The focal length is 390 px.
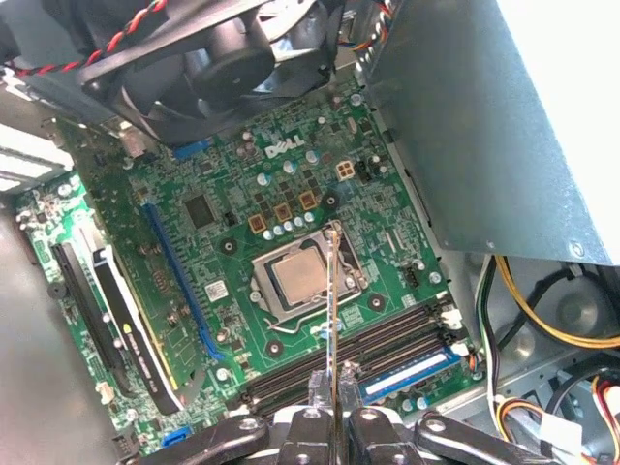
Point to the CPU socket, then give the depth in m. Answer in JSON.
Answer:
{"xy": [294, 276], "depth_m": 0.253}

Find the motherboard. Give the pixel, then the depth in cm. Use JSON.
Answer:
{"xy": [242, 194], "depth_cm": 25.8}

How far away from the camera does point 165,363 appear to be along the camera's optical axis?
7.28 inches

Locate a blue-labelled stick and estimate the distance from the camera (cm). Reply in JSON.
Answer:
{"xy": [412, 372], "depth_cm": 24.0}

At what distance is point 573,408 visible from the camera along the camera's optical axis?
0.26m

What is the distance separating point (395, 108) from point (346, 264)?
105 millimetres

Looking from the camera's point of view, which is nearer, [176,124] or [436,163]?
[176,124]

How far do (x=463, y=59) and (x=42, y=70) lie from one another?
5.98 inches

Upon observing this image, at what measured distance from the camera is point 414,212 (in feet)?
0.86

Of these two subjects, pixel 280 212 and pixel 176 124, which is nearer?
pixel 176 124

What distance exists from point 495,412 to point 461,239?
0.387ft

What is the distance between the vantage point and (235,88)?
16.8 centimetres

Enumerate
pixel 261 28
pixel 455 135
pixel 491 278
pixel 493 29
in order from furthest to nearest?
1. pixel 491 278
2. pixel 455 135
3. pixel 261 28
4. pixel 493 29

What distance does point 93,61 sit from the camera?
115 millimetres

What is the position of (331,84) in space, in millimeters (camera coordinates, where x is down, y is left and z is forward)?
(-102, -15, 255)

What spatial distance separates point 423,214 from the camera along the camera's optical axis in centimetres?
26.9

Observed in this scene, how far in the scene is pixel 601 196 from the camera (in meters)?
0.12

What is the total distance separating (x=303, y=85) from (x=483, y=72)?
9.2 cm

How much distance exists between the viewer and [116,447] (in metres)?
0.25

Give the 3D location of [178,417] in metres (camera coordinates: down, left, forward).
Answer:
(0.121, 0.087, 0.256)
